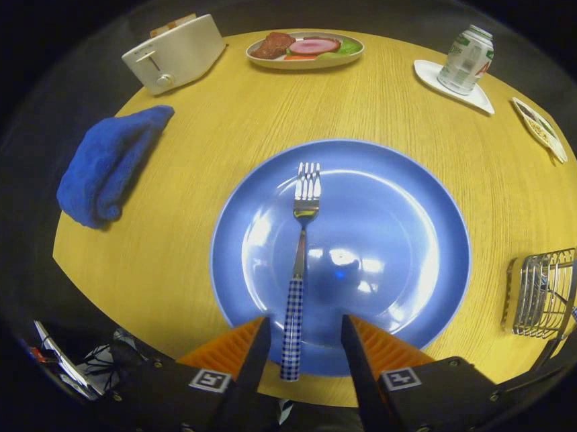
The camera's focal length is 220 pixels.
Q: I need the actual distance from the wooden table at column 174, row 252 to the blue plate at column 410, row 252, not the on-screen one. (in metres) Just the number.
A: 0.222
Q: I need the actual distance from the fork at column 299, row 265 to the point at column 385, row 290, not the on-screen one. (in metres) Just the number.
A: 0.074
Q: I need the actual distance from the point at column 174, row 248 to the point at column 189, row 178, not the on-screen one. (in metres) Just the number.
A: 0.089
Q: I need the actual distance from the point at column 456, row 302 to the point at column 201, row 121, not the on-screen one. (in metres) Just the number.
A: 0.361
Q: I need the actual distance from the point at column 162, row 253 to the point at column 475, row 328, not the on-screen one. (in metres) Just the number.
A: 0.333
